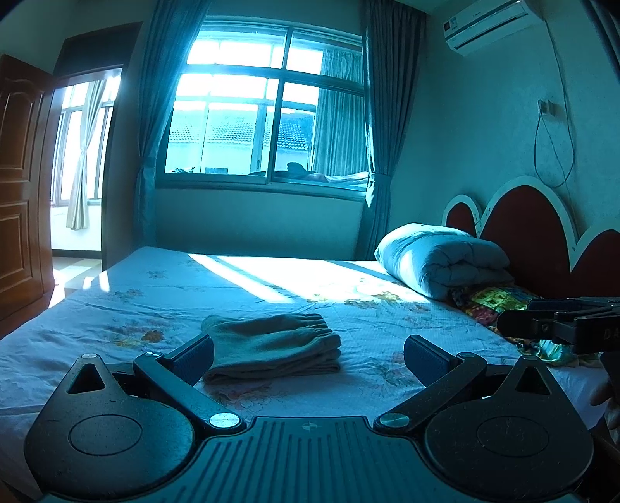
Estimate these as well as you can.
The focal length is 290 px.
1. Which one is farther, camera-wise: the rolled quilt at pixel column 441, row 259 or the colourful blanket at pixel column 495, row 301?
the rolled quilt
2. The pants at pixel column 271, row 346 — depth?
around 61.3 centimetres
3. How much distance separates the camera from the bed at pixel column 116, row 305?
around 74.2 centimetres
